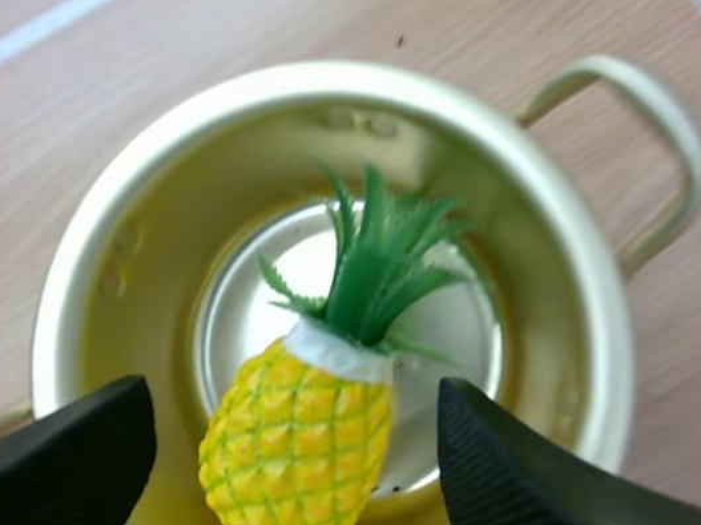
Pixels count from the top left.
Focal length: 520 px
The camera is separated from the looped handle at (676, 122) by 210 mm.
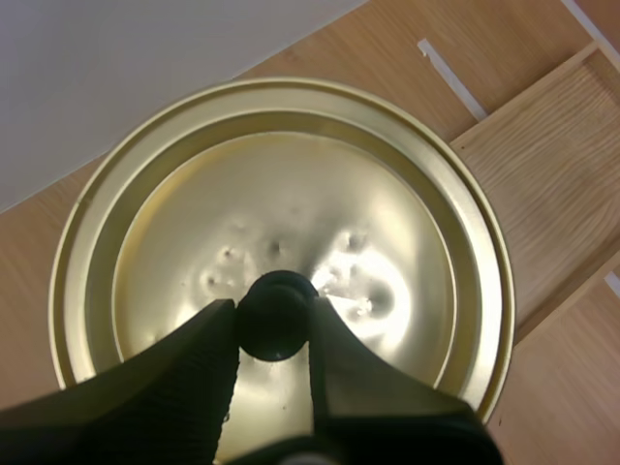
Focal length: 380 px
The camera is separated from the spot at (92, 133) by 278 mm.
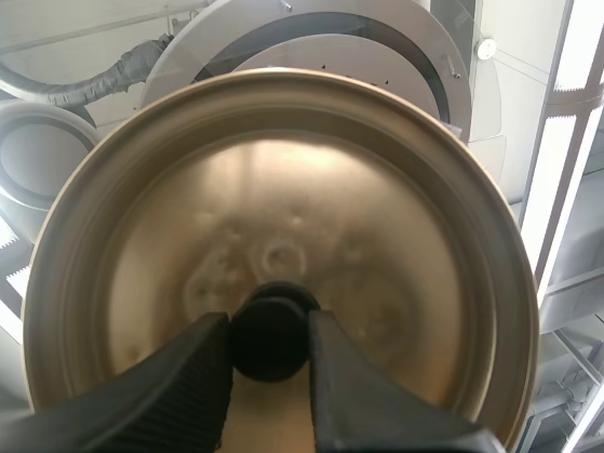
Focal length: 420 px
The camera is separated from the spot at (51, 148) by 1120 mm.
